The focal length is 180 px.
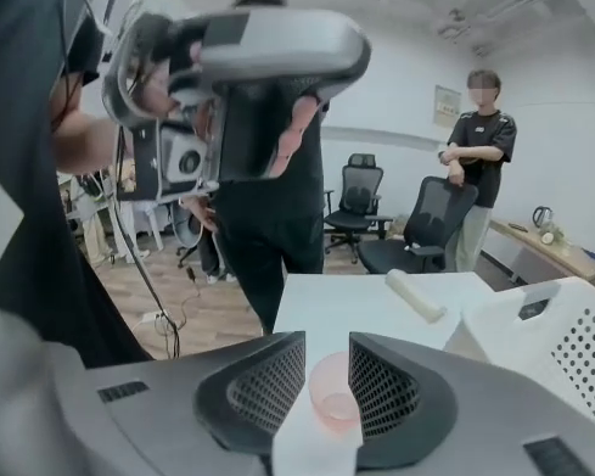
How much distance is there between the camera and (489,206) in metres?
0.82

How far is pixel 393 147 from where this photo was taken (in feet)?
6.89

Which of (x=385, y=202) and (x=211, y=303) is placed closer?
(x=211, y=303)

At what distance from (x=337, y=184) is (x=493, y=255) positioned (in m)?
2.48

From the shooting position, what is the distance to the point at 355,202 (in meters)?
2.12

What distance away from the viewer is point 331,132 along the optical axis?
208.7 centimetres

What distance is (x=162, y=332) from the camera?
109.6 cm

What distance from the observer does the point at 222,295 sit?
4.748 ft

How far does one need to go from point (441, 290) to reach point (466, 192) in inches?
35.79

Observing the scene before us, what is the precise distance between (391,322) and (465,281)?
11.89 inches

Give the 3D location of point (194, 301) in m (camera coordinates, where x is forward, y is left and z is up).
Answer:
(1.382, 0.850, -0.504)

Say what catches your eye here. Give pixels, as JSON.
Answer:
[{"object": "small translucent pink plastic cup", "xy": [335, 391]}]

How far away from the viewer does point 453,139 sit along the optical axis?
0.94 metres

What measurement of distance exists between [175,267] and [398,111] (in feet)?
10.44

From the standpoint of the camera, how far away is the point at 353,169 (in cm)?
202.1

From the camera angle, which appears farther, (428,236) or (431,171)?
(431,171)

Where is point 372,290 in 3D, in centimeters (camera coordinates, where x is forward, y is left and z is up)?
(41.5, -18.3, -13.0)

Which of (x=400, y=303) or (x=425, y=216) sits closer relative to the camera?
(x=400, y=303)
